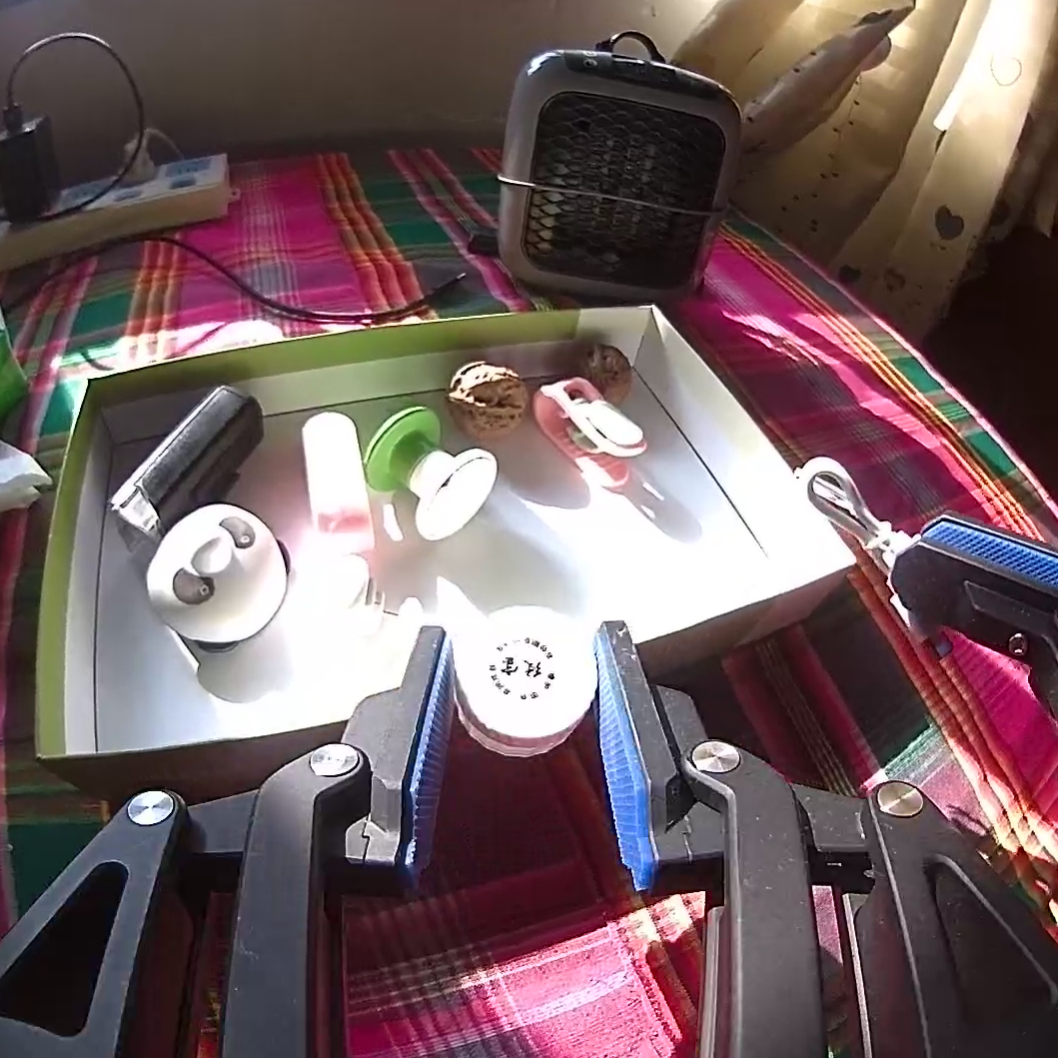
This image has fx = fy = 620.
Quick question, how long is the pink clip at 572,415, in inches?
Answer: Around 1.8 in, longest side.
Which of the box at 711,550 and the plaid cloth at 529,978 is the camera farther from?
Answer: The more distant is the box.
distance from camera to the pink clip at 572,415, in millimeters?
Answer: That's 230 mm.
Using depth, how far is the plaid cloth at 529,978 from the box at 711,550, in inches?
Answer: About 6.2 in, straight-line.
